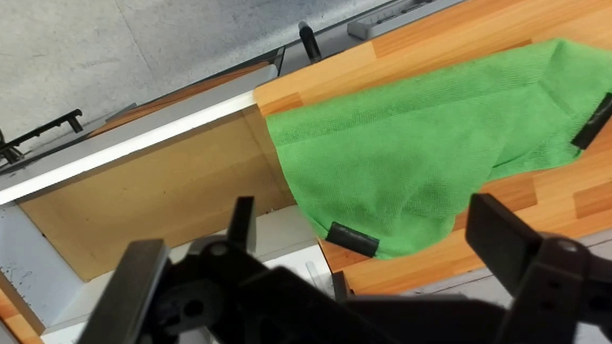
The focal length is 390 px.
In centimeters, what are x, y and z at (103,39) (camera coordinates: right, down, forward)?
(-43.3, -28.4, 82.7)

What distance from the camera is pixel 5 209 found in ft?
1.470

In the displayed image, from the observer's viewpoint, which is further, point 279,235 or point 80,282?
point 80,282

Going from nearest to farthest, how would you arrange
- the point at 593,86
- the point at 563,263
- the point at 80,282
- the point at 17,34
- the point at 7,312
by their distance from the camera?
1. the point at 563,263
2. the point at 593,86
3. the point at 7,312
4. the point at 80,282
5. the point at 17,34

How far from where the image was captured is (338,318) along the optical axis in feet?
0.260

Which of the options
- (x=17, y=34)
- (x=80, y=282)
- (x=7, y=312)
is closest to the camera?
(x=7, y=312)

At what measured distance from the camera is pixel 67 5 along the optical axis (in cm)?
80.0

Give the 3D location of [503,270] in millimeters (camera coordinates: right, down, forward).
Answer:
(68, 34, 137)

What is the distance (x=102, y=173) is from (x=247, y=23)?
1.598 ft

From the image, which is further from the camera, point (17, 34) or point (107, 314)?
point (17, 34)

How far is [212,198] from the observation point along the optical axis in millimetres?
475

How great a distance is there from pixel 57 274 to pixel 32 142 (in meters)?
0.471

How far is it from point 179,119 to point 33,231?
28.1cm

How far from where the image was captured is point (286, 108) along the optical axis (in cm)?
32.5

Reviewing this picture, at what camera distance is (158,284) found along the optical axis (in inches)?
3.85

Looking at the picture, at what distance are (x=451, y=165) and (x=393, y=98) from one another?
0.070m

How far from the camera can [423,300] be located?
97 mm

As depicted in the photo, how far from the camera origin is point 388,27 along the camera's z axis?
385 mm

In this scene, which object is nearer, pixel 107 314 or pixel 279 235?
pixel 107 314

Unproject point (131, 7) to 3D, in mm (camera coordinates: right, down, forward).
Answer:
(-363, -341, 801)

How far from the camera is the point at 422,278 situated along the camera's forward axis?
375mm

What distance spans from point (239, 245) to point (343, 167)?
205 mm

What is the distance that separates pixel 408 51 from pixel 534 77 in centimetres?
9.3
